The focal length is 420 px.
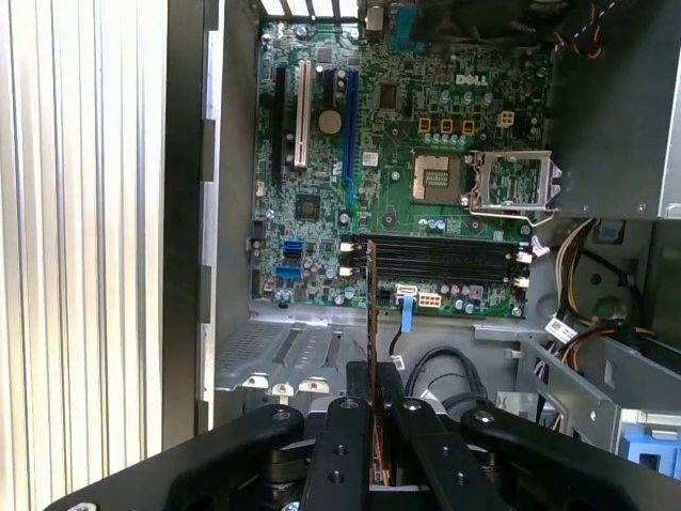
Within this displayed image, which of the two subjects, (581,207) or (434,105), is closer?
(581,207)

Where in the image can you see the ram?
[369, 309]

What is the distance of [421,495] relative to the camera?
0.272 feet

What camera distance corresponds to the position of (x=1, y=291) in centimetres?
41.8

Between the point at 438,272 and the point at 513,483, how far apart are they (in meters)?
0.27

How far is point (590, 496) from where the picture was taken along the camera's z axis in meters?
0.08

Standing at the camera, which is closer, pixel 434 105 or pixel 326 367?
pixel 326 367

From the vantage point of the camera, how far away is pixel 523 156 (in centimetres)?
34.2

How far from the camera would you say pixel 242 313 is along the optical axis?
0.37 m

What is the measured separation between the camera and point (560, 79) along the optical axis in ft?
1.15

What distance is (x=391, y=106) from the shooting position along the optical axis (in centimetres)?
35.9

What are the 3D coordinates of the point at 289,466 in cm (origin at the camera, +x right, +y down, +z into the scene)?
(-1.2, 5.2, 10.2)

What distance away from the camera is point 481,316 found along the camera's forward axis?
0.38 metres

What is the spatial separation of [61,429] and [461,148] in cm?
47.7

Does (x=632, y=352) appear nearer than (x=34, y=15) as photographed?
Yes

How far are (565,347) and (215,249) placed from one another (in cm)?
28.6

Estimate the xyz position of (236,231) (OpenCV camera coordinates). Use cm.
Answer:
(-8.3, -1.9, 33.7)

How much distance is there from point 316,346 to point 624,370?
224 millimetres
